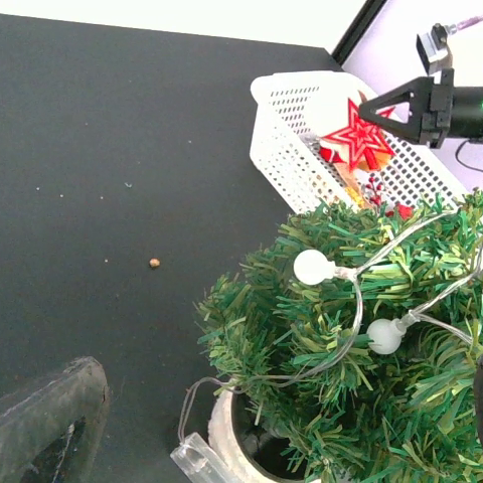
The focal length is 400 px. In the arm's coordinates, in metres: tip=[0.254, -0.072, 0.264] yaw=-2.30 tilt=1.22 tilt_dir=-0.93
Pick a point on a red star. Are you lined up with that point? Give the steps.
Red star: at (363, 138)
Spot straight below the gripper: below the picture
Gap right in the picture ~ 0.161 m
Gap up in the picture ~ 0.377 m
Picture right, in the arm's axes = (cos(yaw), sin(yaw)) = (cos(-2.30), sin(-2.30)) = (-0.666, -0.746)
Picture up, in the arm's axes = (-sin(yaw), cos(yaw)) = (0.746, -0.666)
Move = gap right * picture right + gap up * picture up = 0.161 * (-0.666, -0.746) + 0.377 * (0.746, -0.666) = (0.174, -0.371) m
Goal = tip + move = (0.254, -0.072) + (0.174, -0.371) = (0.428, -0.443) m
Length of the move = sqrt(0.174**2 + (-0.371)**2) = 0.410 m
Lined up (within 0.02 m)? 0.410 >= 0.02, so no
